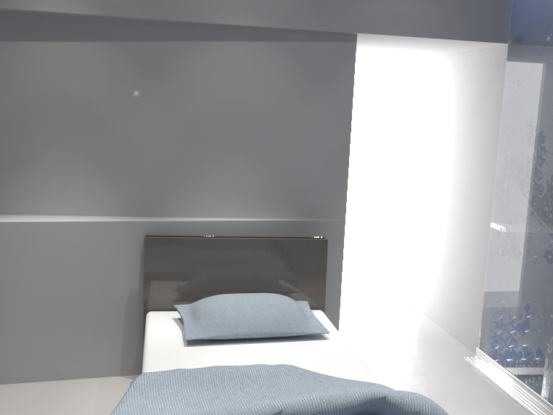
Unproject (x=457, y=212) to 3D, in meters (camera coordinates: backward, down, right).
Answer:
(-4.56, 0.04, 1.28)

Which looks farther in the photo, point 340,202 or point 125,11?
point 340,202

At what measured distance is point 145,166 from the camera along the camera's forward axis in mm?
3657

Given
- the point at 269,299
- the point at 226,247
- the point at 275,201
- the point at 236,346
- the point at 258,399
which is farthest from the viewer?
the point at 275,201

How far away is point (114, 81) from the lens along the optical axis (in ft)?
11.7

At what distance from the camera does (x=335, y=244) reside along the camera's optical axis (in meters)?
3.92

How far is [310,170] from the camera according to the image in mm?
3830

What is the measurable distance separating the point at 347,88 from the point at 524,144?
1062 millimetres

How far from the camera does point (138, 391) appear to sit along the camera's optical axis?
2.41 metres

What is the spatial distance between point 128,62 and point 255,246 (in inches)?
48.9

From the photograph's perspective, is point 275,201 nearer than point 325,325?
No

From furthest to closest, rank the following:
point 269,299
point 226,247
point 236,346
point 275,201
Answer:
point 275,201, point 226,247, point 269,299, point 236,346

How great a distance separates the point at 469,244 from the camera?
4.38 meters

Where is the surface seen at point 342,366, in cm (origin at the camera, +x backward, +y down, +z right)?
(-287, 71, 29)

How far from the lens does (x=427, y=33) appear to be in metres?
3.80

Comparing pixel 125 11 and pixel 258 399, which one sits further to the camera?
pixel 125 11

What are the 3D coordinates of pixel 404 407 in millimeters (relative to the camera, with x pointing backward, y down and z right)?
(-2196, 681, 436)

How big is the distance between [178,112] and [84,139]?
0.55m

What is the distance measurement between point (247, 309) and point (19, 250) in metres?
1.27

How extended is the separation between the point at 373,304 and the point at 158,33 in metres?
2.87

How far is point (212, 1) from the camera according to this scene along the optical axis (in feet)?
11.6

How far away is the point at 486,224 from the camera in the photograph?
4.16 m

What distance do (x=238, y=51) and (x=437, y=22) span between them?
1.20m
